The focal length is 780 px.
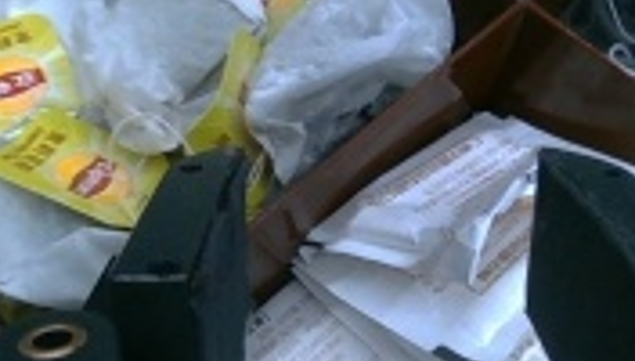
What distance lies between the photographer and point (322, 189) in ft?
0.525

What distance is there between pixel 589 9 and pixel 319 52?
8.1 cm

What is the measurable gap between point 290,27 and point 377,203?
42mm

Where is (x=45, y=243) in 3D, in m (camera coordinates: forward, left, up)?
(0.142, 0.050, -0.011)

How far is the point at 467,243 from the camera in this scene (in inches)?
5.55

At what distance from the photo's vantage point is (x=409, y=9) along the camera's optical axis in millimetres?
163

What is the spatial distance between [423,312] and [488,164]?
1.69 inches

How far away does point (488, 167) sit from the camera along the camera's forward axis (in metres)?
0.179

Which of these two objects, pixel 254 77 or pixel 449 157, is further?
pixel 449 157

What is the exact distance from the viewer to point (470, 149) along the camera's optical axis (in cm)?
18.3

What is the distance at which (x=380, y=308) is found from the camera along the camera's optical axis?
158 mm

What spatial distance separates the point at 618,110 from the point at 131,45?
0.344ft

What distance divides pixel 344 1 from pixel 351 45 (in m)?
0.016

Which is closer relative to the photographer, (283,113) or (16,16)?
(283,113)

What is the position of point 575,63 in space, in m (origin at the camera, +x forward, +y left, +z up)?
(0.172, -0.057, 0.026)

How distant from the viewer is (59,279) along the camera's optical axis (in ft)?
0.433

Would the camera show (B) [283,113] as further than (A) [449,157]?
No

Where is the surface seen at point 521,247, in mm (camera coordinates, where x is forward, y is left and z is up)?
(162, -42, -14)

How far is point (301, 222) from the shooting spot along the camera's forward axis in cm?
16.2

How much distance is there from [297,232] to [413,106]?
0.119 feet

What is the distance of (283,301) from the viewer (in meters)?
0.170
